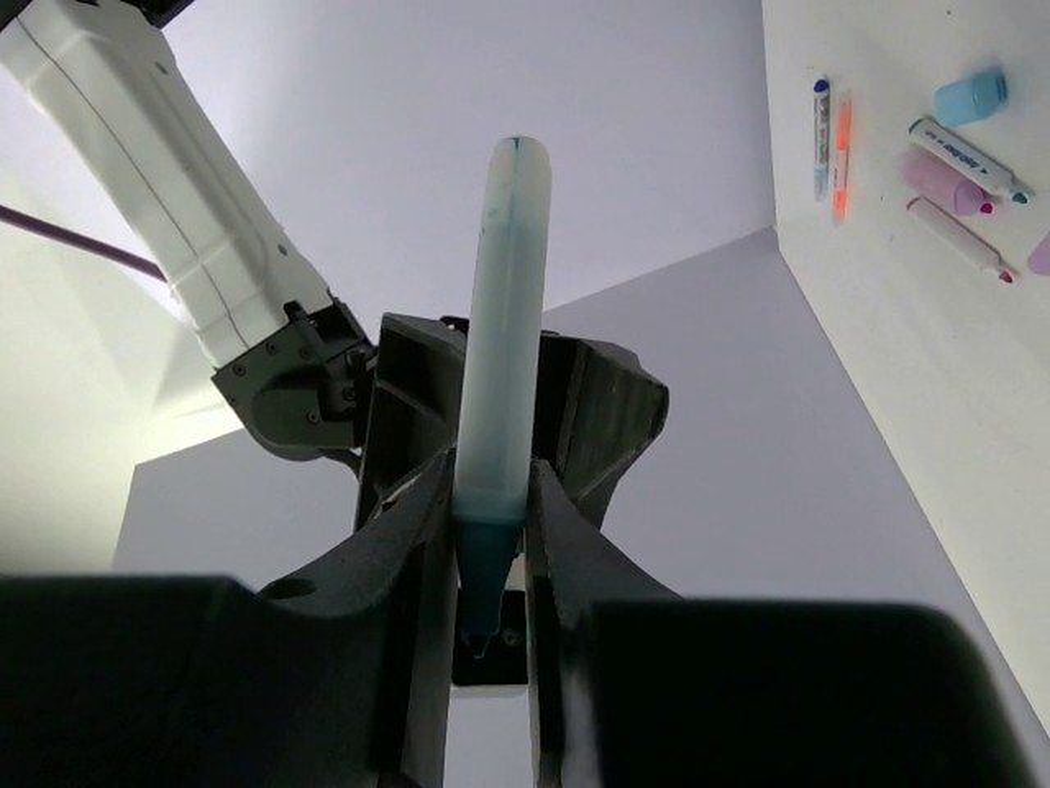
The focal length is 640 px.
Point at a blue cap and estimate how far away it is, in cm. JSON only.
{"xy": [972, 99], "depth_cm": 33.8}
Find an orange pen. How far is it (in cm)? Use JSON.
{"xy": [847, 99], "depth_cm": 52.2}
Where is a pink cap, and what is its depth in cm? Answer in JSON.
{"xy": [1040, 258], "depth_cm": 32.0}
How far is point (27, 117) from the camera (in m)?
0.670
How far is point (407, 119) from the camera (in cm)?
74.2
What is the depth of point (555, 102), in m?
0.750
